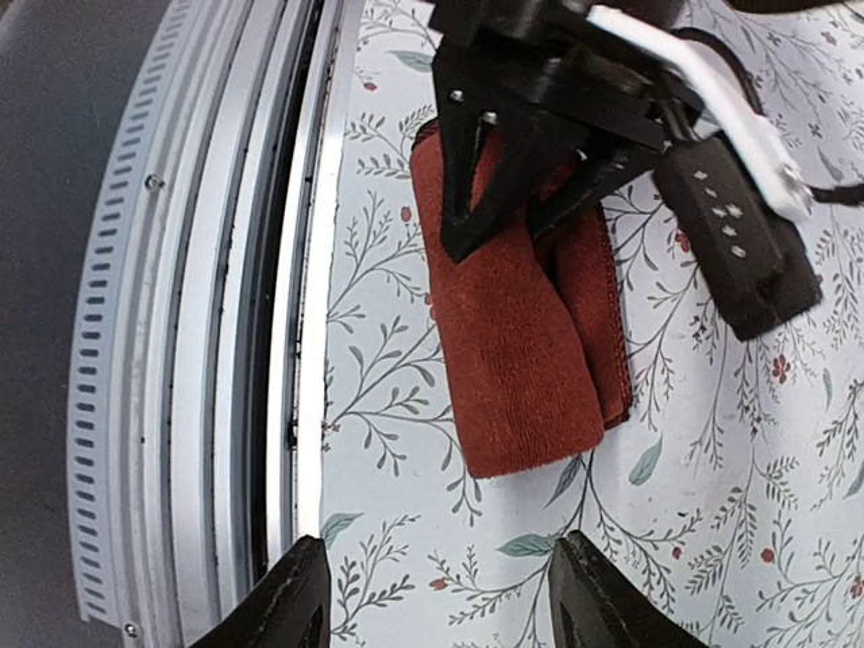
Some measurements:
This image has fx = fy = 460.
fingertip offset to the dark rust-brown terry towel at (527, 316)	3.3 centimeters right, 1.8 centimeters up, 8.9 centimeters forward.
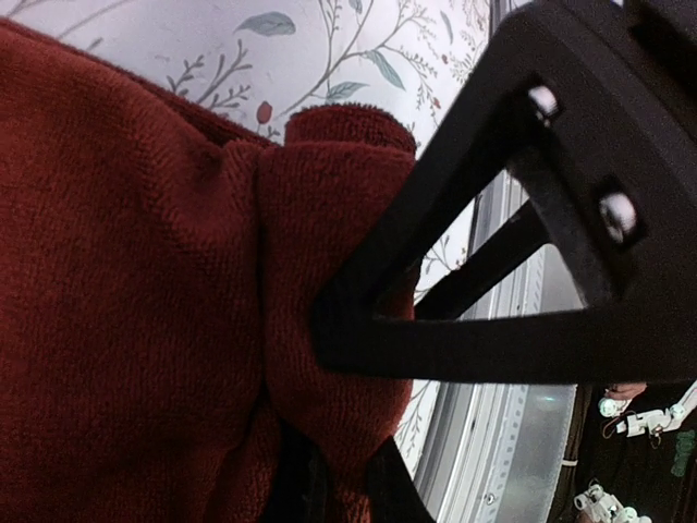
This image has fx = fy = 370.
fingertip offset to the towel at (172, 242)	3.4 centimeters left, 6.1 centimeters up, 0.1 centimeters back.
